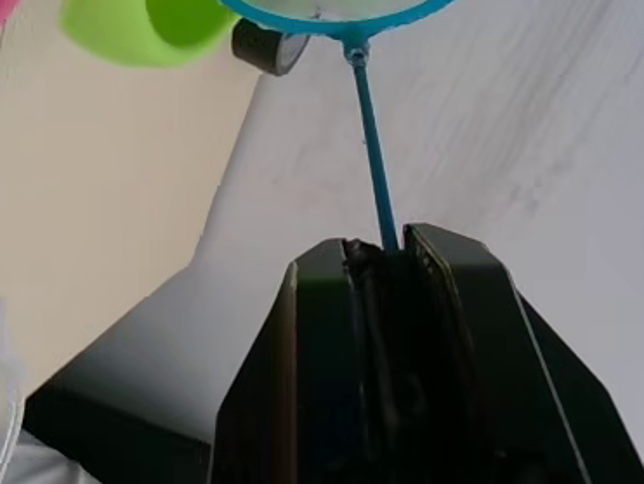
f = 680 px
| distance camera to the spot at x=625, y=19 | 0.61 meters |
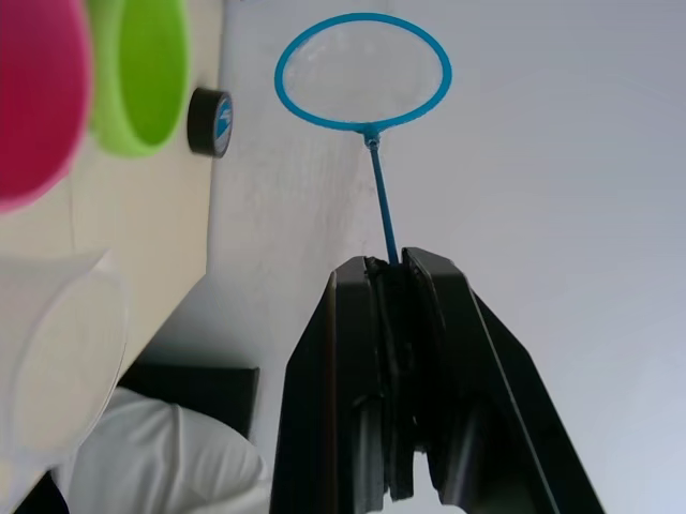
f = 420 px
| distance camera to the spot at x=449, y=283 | 0.07 meters |
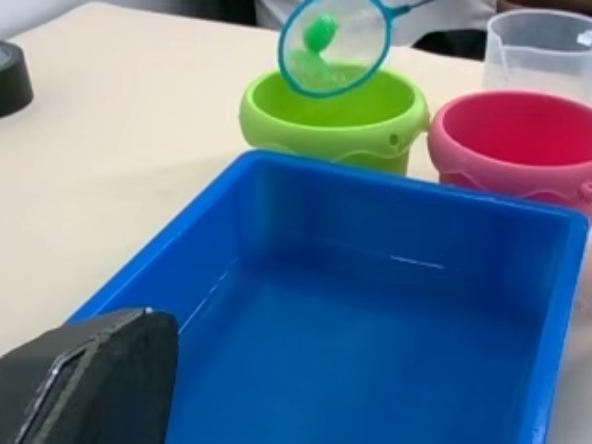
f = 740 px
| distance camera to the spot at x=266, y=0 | 1.16 meters |
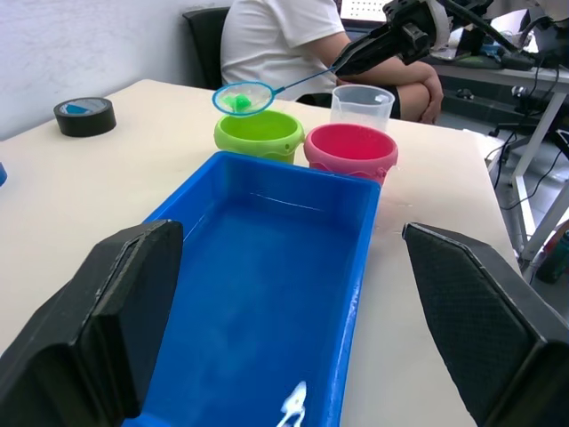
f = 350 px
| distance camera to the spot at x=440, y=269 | 0.08 meters |
